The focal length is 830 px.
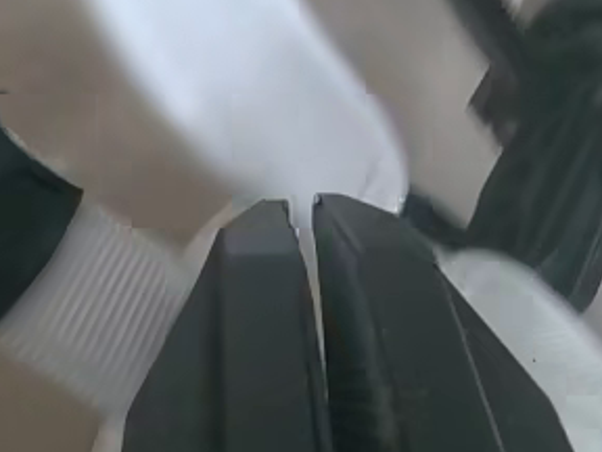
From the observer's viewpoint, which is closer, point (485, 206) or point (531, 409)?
point (531, 409)

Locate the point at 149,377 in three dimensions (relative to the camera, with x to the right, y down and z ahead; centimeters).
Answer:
(-1.2, 1.2, 6.6)

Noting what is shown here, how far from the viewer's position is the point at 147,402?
64 millimetres

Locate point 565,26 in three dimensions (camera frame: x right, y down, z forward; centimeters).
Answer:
(7.1, -5.4, 22.6)

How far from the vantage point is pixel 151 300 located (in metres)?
0.093

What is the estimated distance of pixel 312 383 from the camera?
64mm

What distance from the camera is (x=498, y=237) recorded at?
7.78 inches

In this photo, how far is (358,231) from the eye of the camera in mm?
82

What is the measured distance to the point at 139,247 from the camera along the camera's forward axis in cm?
9.4

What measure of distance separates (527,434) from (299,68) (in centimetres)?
7.7

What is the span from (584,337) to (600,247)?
5.3 cm

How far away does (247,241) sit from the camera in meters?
0.081

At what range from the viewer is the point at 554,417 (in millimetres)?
67

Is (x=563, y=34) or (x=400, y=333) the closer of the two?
(x=400, y=333)

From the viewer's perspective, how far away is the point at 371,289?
0.072 metres

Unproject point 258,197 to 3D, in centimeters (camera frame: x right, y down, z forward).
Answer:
(-0.6, -0.4, 10.6)

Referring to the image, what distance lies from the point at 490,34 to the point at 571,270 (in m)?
0.069

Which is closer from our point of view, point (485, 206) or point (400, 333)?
point (400, 333)
